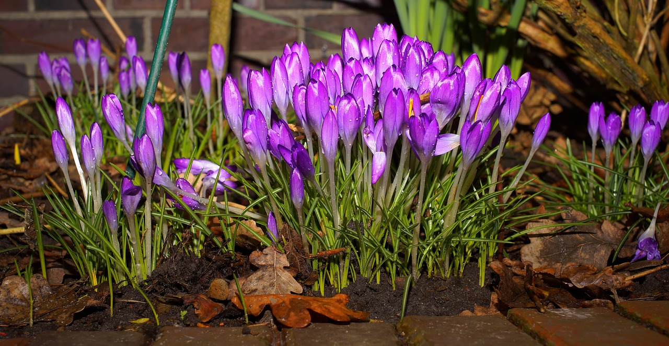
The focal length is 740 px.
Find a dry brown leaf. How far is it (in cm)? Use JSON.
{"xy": [301, 308], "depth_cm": 46.0}
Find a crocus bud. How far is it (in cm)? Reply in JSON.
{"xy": [233, 106], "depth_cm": 49.4}
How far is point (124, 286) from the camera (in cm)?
51.1
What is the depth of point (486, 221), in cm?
51.9
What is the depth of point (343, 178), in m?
0.531
